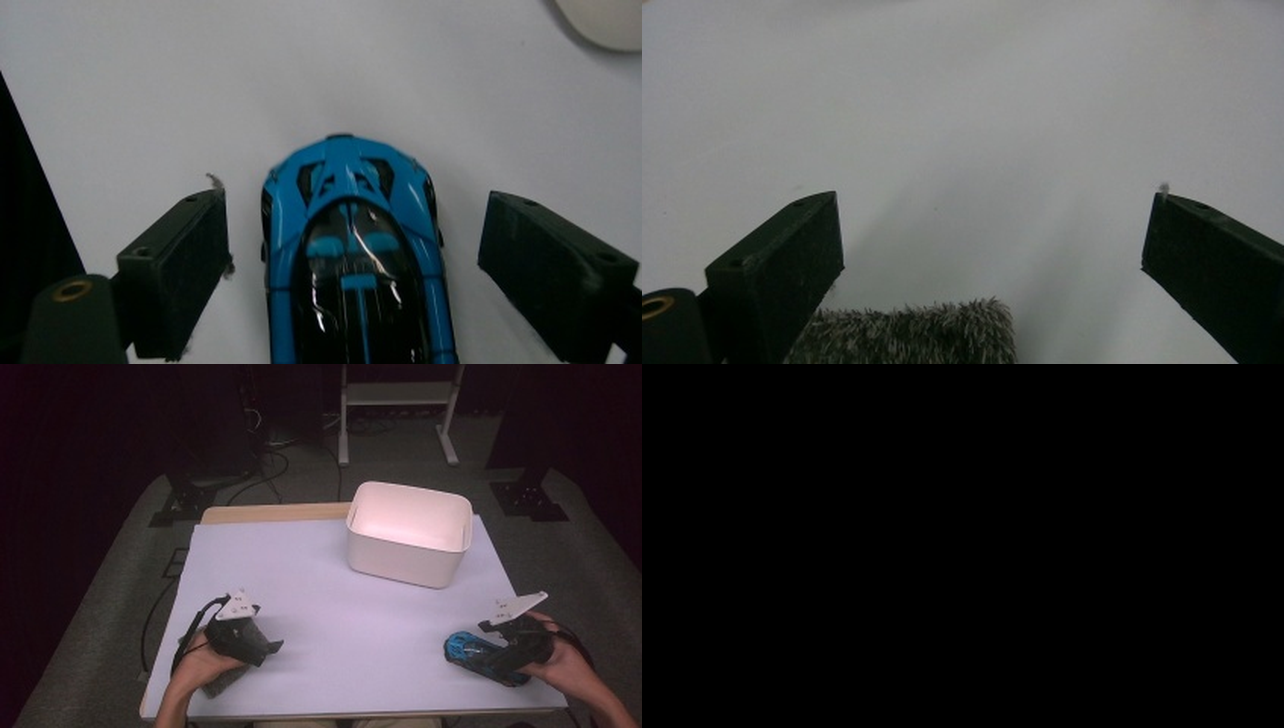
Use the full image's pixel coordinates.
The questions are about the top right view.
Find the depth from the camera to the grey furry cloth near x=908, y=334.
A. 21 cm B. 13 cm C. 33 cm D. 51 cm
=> B
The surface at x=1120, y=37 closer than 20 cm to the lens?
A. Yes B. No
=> B
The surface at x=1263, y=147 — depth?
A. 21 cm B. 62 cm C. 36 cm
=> A
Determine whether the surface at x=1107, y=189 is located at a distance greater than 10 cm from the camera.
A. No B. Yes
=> B
